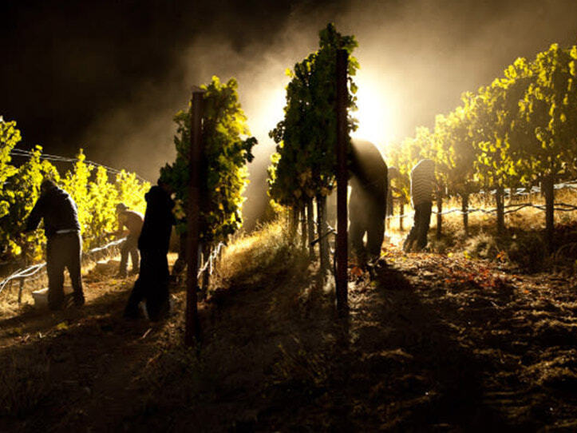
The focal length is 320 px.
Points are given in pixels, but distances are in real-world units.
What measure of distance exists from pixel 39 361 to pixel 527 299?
5.99m

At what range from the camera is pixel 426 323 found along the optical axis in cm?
356

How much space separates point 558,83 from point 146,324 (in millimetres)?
9740

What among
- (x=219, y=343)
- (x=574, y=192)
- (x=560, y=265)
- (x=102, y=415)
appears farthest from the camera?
(x=574, y=192)

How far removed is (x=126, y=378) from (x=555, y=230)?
9940 mm

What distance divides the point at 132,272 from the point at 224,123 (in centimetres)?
737

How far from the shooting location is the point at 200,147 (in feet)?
12.7

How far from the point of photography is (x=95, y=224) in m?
14.7

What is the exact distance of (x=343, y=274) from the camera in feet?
13.2

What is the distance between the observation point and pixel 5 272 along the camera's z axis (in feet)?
53.4

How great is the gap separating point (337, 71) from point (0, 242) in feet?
25.7

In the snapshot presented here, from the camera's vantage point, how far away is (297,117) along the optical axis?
571 cm

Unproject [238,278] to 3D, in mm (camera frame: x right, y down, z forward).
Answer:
(-1096, 1341, 7011)

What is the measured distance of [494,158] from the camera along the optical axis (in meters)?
9.89

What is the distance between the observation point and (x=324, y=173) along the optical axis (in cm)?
517

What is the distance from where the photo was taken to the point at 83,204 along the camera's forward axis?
11.8m

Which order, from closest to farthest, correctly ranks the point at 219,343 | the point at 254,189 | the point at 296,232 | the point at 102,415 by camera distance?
1. the point at 102,415
2. the point at 219,343
3. the point at 296,232
4. the point at 254,189

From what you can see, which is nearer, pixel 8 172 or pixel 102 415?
pixel 102 415

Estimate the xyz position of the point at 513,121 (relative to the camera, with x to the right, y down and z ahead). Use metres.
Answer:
(5.87, -2.47, 8.62)

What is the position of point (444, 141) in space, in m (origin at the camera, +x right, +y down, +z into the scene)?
(5.68, -2.72, 11.94)

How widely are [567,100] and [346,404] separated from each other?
810cm

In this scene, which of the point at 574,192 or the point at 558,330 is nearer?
the point at 558,330
